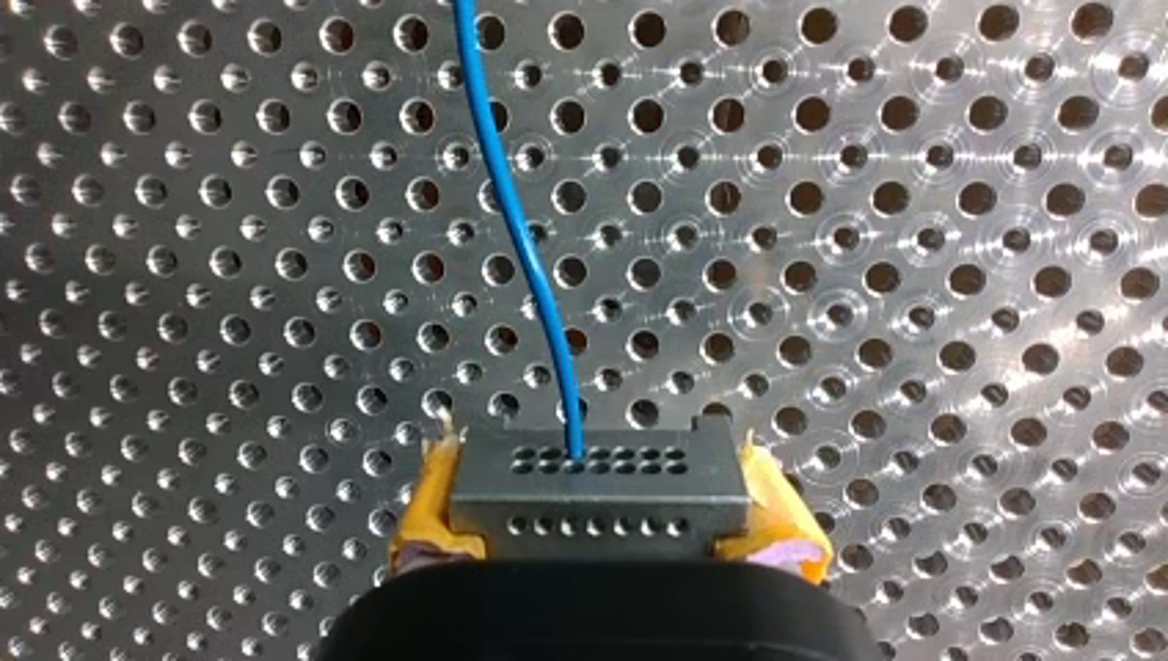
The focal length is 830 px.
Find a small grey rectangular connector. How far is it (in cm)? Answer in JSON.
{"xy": [643, 502], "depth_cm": 11.3}
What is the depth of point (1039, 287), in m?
0.208
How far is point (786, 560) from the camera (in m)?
0.115
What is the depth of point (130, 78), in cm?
22.7
